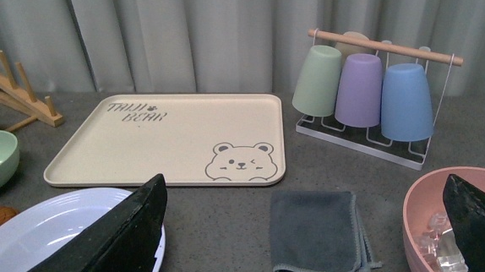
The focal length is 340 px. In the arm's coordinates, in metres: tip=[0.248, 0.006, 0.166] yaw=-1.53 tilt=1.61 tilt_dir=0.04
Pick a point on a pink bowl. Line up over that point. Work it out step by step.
Pink bowl: pixel (423, 200)
Going straight down, the gripper lands: below the image
Offset right in the image ≈ 0.170 m
Offset up in the image ≈ 0.226 m
Image right, in the arm's axes = (cos(yaw), sin(yaw)) = (cos(-1.53), sin(-1.53)) = (0.041, -0.999)
Image up, in the arm's axes = (-sin(yaw), cos(yaw)) = (0.999, 0.041)
Move = offset right · image right + offset up · image up = 0.170 · (0.041, -0.999) + 0.226 · (0.999, 0.041) = (0.233, -0.161) m
Goal = tip + move = (0.248, 0.006) + (0.233, -0.161) = (0.481, -0.155) m
Distance to move = √(0.233² + (-0.161)²) = 0.283 m
Lined up already (within 0.02 m)? 0.283 ≥ 0.02, so no
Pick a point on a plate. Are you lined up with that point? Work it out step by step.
Plate: pixel (38, 231)
Going straight down, the gripper lands: below the image
Offset right in the image ≈ -0.300 m
Offset up in the image ≈ 0.210 m
Image right, in the arm's axes = (cos(yaw), sin(yaw)) = (cos(-1.53), sin(-1.53)) = (0.041, -0.999)
Image up, in the arm's axes = (-sin(yaw), cos(yaw)) = (0.999, 0.041)
Move = offset right · image right + offset up · image up = -0.300 · (0.041, -0.999) + 0.210 · (0.999, 0.041) = (0.197, 0.308) m
Goal = tip + move = (0.248, 0.006) + (0.197, 0.308) = (0.445, 0.314) m
Distance to move = √(0.197² + 0.308²) = 0.366 m
Lined up (within 0.02 m)? 0.366 ≥ 0.02, so no
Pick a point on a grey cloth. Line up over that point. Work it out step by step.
Grey cloth: pixel (318, 236)
Going straight down, the gripper lands: below the image
Offset right in the image ≈ 0.046 m
Offset up in the image ≈ 0.223 m
Image right, in the arm's axes = (cos(yaw), sin(yaw)) = (cos(-1.53), sin(-1.53)) = (0.041, -0.999)
Image up, in the arm's axes = (-sin(yaw), cos(yaw)) = (0.999, 0.041)
Move = offset right · image right + offset up · image up = 0.046 · (0.041, -0.999) + 0.223 · (0.999, 0.041) = (0.225, -0.037) m
Goal = tip + move = (0.248, 0.006) + (0.225, -0.037) = (0.473, -0.031) m
Distance to move = √(0.225² + (-0.037)²) = 0.228 m
Lined up already (within 0.02 m)? 0.228 ≥ 0.02, so no
